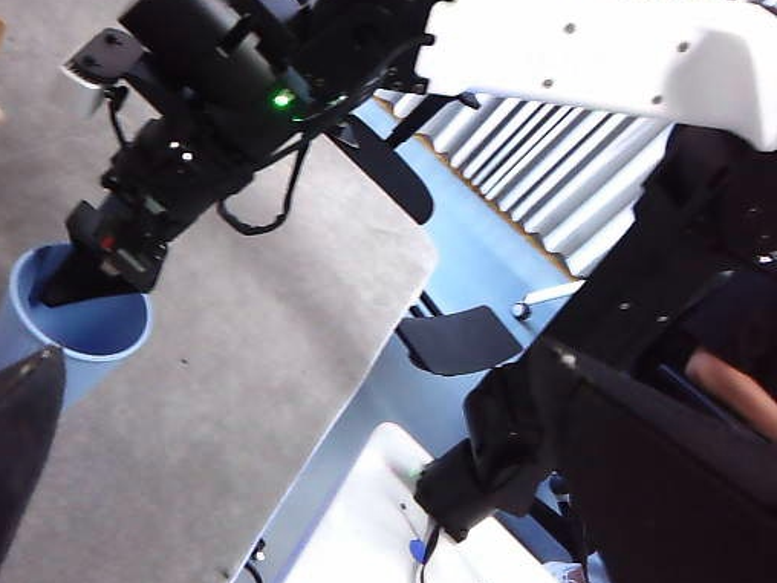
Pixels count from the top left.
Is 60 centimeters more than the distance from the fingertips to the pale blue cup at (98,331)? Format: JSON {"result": true}
